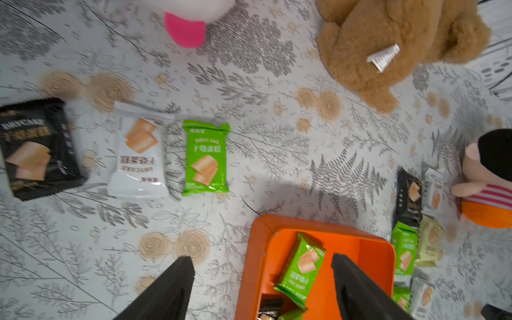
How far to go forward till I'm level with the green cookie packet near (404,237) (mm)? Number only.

158

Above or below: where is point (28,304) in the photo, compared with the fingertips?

below

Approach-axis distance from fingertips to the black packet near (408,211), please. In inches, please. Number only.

7.0

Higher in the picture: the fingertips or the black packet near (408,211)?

the black packet near (408,211)

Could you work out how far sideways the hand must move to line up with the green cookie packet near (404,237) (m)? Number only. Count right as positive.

+0.251

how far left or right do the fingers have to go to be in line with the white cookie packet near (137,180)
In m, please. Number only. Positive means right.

-0.125

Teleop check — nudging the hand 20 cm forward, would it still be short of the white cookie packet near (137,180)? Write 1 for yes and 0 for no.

0

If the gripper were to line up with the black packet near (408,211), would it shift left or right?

right

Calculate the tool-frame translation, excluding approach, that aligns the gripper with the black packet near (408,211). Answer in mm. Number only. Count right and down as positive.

+258, +125

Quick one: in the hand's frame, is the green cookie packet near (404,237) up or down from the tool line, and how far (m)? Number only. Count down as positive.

+0.161

